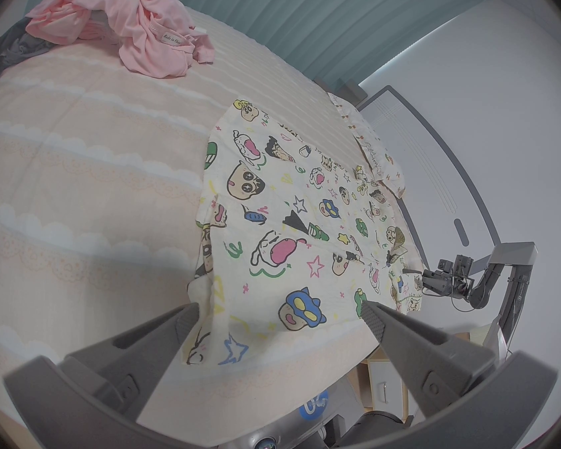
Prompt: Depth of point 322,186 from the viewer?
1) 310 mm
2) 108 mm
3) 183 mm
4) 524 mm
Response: 1)

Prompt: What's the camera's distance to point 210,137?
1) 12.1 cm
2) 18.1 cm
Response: 2)

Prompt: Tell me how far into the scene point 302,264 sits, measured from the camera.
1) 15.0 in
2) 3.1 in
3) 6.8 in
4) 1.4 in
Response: 3)

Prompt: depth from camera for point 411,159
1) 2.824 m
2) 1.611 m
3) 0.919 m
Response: 3)

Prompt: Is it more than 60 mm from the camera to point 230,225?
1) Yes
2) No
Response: 1)

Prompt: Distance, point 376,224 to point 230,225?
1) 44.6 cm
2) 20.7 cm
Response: 1)

